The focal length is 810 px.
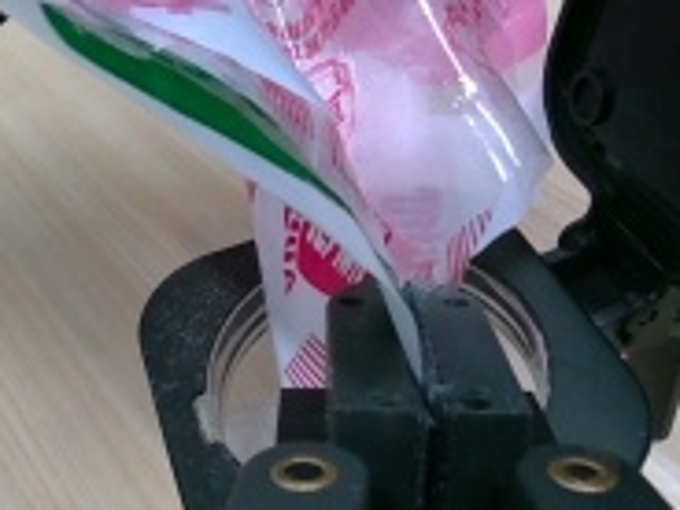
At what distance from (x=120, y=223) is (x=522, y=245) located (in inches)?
7.08

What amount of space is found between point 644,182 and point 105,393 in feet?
0.54

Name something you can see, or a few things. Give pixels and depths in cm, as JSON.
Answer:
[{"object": "jar", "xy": [238, 360], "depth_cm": 14.6}]

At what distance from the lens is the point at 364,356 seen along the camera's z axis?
8.8cm

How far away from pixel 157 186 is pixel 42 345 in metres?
0.08

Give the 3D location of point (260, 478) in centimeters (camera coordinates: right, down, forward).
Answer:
(-0.7, 2.0, 7.0)

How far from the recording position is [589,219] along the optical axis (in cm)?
14.8

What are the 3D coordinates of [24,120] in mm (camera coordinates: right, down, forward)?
(-134, -57, 340)

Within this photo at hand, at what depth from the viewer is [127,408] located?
0.23 meters

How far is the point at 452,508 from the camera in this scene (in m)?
0.08

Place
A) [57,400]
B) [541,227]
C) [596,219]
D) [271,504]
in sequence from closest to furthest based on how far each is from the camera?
[271,504]
[596,219]
[57,400]
[541,227]

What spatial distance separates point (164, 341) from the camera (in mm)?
140

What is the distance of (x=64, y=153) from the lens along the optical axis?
0.32 meters

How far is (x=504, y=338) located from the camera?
5.73 inches

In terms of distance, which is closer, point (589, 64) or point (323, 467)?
point (323, 467)

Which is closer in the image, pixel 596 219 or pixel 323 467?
pixel 323 467

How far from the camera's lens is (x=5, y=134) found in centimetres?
33.2
